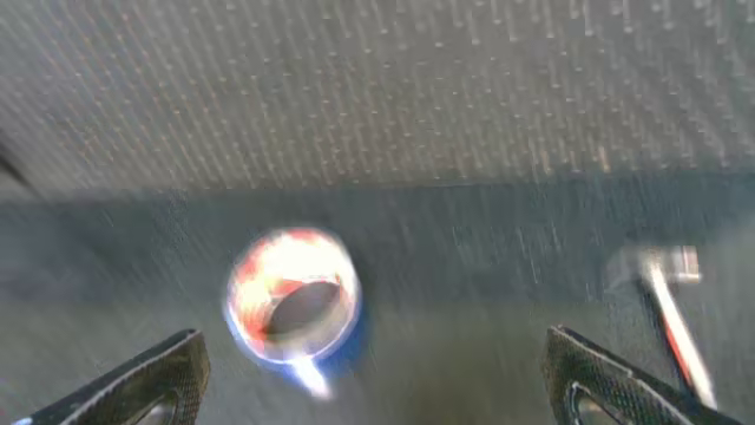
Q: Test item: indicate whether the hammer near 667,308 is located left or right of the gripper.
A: Right
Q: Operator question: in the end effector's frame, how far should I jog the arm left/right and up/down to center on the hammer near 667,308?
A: Right 197 millimeters; down 106 millimeters
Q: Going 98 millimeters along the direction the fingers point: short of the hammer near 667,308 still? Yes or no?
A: Yes
